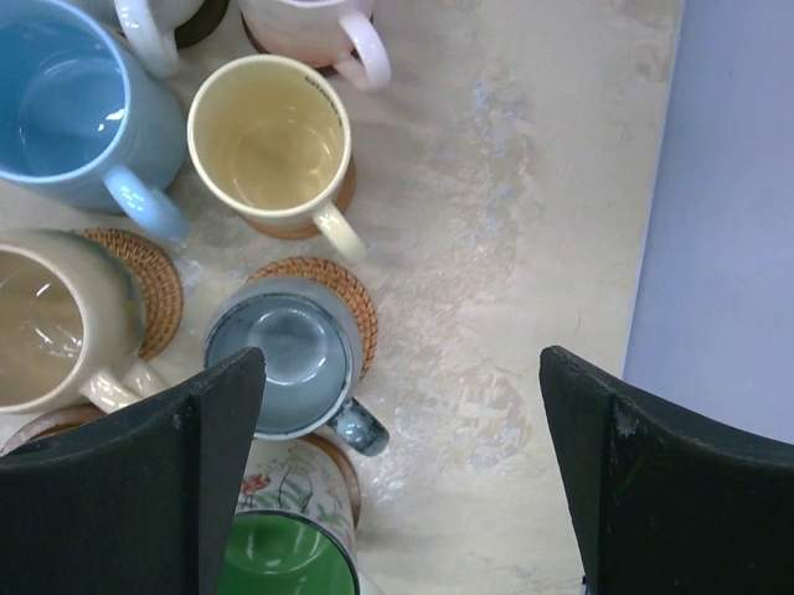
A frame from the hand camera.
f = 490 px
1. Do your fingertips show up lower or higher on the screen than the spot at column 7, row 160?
Lower
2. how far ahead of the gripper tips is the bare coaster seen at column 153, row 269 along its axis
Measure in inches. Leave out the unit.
5.6
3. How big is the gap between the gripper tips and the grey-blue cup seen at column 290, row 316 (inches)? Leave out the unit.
7.9
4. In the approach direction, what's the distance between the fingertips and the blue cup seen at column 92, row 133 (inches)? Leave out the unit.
7.9
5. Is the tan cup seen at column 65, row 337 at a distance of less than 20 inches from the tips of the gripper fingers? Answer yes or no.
Yes
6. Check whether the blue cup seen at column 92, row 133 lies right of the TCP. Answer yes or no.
No
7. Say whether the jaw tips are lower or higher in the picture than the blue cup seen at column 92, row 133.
Lower
